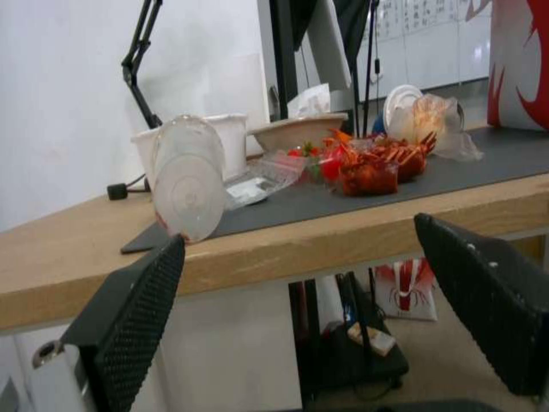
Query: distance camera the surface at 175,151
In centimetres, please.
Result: 22.8
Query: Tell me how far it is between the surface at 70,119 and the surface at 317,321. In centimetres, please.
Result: 96.9
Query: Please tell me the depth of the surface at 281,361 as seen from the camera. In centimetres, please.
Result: 97.4
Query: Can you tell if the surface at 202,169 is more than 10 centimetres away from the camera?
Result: Yep.
